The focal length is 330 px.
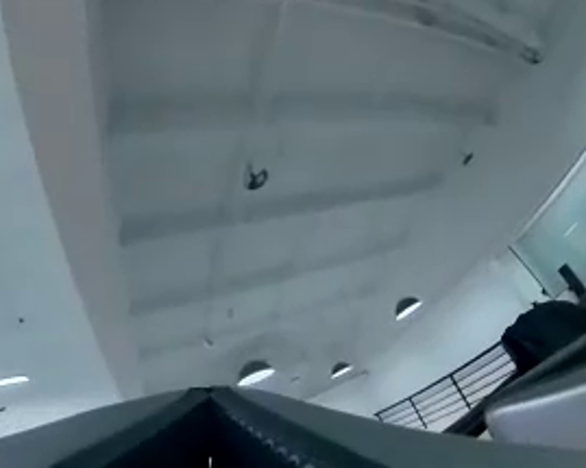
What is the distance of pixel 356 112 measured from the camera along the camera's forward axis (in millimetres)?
3287

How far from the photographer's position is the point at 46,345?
3.71 metres

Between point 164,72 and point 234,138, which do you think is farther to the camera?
point 234,138

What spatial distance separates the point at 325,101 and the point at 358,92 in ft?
1.24

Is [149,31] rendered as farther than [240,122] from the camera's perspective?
No

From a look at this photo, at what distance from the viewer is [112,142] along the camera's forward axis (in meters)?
2.26

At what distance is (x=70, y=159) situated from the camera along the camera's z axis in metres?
0.86

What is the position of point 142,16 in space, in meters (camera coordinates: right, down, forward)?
(-0.897, -1.429, 1.735)

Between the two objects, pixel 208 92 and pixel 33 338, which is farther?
pixel 33 338

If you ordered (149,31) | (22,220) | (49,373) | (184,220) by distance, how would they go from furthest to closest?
(49,373)
(184,220)
(22,220)
(149,31)

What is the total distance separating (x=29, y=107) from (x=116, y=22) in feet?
4.87

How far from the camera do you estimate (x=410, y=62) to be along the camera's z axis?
3139mm

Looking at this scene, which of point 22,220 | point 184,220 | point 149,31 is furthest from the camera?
point 184,220

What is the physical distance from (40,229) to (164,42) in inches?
81.23

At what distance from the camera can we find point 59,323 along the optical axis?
355.5 cm

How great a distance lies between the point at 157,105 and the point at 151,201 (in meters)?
1.00

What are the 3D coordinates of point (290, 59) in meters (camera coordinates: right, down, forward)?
(0.028, -1.405, 2.516)

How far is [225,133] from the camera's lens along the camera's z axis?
2765 mm

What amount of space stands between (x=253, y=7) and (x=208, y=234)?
7.611 ft

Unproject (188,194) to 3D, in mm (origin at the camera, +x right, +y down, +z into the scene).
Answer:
(-1005, -388, 3071)

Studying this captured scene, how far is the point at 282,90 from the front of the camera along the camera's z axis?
106.56 inches

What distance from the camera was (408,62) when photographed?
3135mm

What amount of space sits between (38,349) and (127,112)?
3.88 metres
